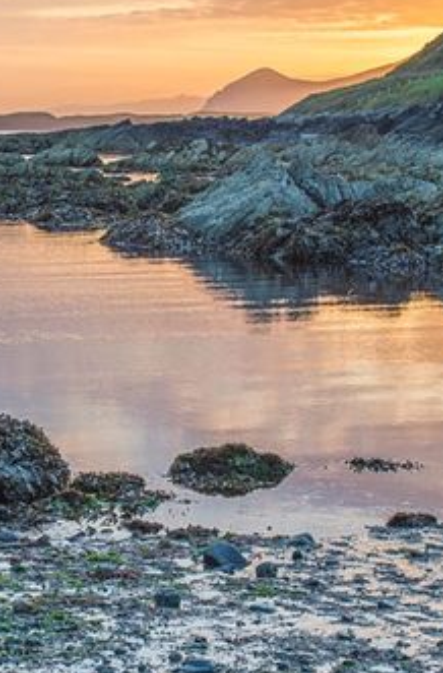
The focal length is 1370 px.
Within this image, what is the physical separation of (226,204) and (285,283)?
1451 centimetres

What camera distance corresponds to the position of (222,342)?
29427mm

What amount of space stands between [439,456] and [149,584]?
23.6 feet

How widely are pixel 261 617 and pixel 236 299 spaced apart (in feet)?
85.0

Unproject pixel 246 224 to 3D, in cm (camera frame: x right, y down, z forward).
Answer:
(97, -432, 5320)

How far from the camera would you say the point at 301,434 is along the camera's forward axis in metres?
20.5

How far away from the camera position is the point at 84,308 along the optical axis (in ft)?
115

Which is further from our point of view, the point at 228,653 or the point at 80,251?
the point at 80,251

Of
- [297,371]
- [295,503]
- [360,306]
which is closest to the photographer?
[295,503]

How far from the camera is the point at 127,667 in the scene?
1036cm

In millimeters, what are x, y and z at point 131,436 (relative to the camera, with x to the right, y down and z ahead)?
(-1345, 1481, 20293)

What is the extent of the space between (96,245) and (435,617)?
43904 mm

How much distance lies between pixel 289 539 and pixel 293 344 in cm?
1499

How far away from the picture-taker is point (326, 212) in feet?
173

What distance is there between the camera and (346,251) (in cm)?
4805

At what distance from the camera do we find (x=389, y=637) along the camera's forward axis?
36.9ft

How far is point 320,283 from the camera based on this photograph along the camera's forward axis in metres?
42.3

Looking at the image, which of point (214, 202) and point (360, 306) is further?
point (214, 202)

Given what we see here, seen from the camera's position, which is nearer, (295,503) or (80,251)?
(295,503)

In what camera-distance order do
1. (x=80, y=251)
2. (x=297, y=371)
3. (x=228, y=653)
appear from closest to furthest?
(x=228, y=653)
(x=297, y=371)
(x=80, y=251)

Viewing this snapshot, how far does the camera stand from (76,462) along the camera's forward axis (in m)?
18.4

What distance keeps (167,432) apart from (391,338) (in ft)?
35.7

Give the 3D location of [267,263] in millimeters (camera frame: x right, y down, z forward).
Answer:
(1596, -2568, 48318)
